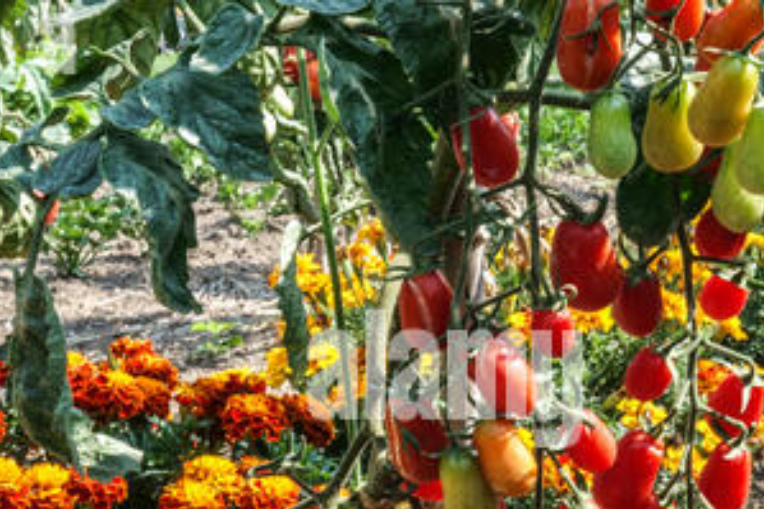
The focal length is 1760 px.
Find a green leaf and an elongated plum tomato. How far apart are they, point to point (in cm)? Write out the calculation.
Green leaf: pixel (42, 369), depth: about 106.9 cm
Elongated plum tomato: pixel (586, 264), depth: about 107.5 cm
Difference in the image plane: about 33.8 cm
Depth difference = 107.5 - 106.9 = 0.6 cm
Total distance = sqrt(difference in the image plane^2 + depth difference^2) = sqrt(33.8^2 + 0.6^2) = 33.8 cm
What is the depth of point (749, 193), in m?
0.98
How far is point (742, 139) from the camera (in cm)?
97.0
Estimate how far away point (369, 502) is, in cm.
132.9
